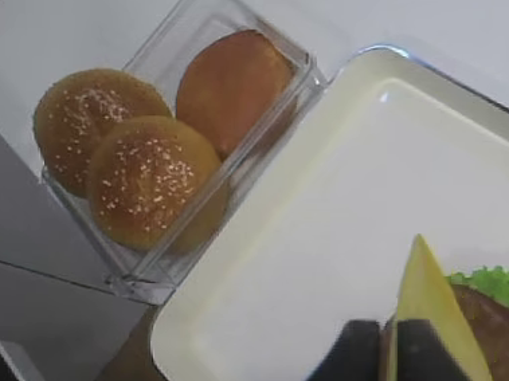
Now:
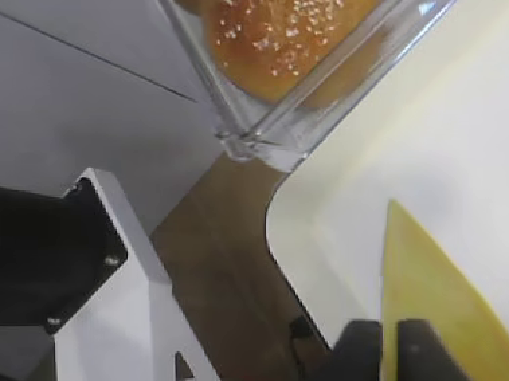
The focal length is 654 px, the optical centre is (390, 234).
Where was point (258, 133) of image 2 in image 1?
[136, 274]
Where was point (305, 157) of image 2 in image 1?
[177, 287]
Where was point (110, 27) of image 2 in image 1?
[10, 231]
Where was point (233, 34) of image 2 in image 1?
[112, 205]
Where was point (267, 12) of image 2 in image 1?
[137, 187]
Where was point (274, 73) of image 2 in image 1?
[147, 228]
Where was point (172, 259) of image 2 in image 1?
out of view
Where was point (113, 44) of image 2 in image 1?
[13, 247]
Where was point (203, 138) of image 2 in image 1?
[107, 324]
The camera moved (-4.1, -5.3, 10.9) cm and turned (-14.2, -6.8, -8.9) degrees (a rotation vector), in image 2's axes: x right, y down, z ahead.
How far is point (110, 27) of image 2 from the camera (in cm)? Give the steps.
In image 1: (10, 231)
Lens distortion: small
With the camera's turn undone = (10, 231) rotated by (14.2, 6.8, 8.9) degrees = (111, 18)
Disparity in y = 18 - 27 = -9 px, too small to triangulate
Estimated depth ≈ 111.0 cm
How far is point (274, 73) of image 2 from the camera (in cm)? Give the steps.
In image 1: (147, 228)
Lens distortion: small
With the camera's turn undone = (147, 228) rotated by (14.2, 6.8, 8.9) degrees = (241, 33)
Disparity in y = 33 - 73 = -40 px
Pixels from centre = 33 - 234 = -201 px
Depth = (focal length · move down - pixels from centre · move ahead) / disparity = (654 · (-5.3) - (-201) · 10.9) / (-40) = (-3466.2 - (-2190.9)) / (-40) = -1275.3 / (-40) = 31.9 cm
